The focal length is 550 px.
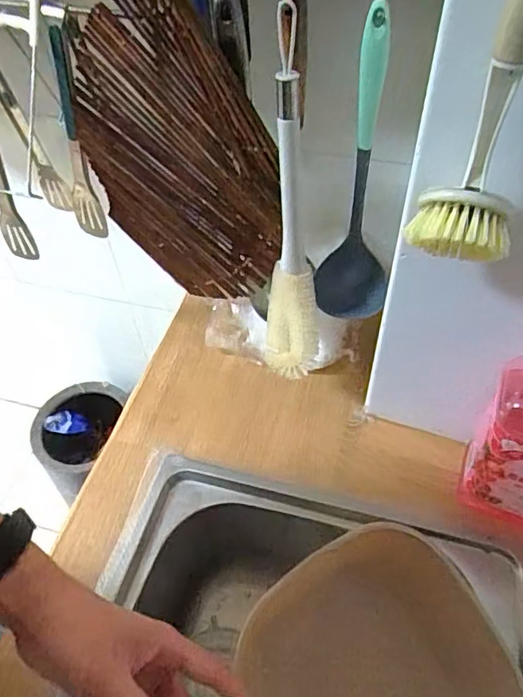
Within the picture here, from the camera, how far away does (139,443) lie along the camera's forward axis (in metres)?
0.700

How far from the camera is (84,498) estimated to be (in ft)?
2.155

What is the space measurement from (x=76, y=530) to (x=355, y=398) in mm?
364

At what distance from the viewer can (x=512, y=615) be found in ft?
1.844

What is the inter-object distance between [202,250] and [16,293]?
2.591 ft

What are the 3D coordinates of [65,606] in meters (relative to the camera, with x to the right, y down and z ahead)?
(-0.134, 0.176, 0.391)

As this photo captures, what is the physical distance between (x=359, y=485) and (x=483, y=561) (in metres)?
0.150

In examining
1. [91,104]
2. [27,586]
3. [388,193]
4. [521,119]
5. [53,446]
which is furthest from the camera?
[53,446]

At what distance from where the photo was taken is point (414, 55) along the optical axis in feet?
1.724

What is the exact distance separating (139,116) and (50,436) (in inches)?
35.57

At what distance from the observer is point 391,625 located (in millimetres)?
560

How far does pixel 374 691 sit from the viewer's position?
0.541m

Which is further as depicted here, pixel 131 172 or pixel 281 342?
pixel 281 342

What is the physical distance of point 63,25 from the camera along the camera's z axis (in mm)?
474

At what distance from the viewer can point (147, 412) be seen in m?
0.726

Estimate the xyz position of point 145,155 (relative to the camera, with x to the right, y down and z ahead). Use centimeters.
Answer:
(-11.4, -18.9, 53.7)

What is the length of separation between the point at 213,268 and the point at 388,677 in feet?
1.491

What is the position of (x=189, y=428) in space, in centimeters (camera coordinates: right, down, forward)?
(-9.1, 10.1, 71.0)

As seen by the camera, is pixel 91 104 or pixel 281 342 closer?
pixel 91 104

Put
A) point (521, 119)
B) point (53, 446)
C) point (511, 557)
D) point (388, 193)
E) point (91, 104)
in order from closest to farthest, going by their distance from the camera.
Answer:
point (521, 119)
point (91, 104)
point (511, 557)
point (388, 193)
point (53, 446)

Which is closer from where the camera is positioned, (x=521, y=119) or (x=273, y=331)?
(x=521, y=119)

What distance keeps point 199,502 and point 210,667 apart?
0.254m

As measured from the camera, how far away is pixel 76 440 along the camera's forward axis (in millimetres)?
1244
